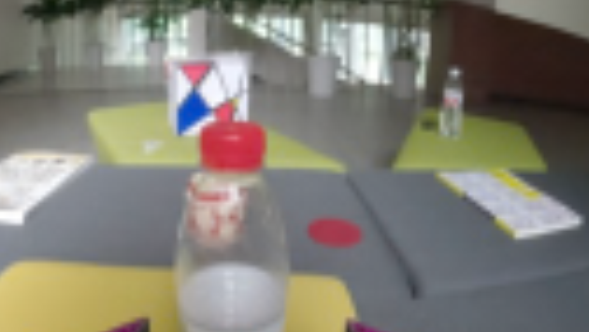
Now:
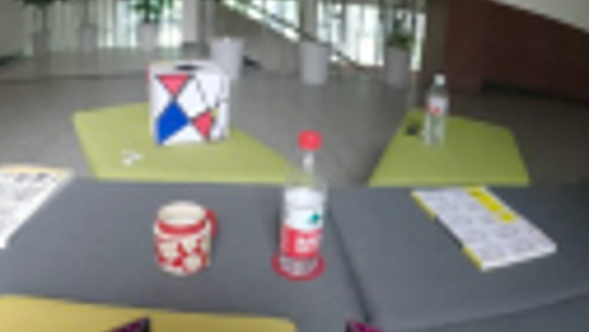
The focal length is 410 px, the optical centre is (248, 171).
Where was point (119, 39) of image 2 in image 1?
[124, 57]
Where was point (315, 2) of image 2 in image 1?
[320, 19]
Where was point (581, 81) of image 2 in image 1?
[585, 90]
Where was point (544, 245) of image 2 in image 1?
[571, 218]
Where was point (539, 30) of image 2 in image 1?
[543, 40]
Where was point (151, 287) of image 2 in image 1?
hidden
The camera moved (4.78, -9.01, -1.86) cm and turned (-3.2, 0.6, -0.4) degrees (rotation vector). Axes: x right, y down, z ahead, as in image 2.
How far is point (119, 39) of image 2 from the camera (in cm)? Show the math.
In image 1: (124, 57)
Lens distortion: too large to triangulate
Depth: about 641.9 cm
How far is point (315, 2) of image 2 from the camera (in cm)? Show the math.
In image 1: (320, 19)
Lens distortion: too large to triangulate
Depth: about 519.0 cm
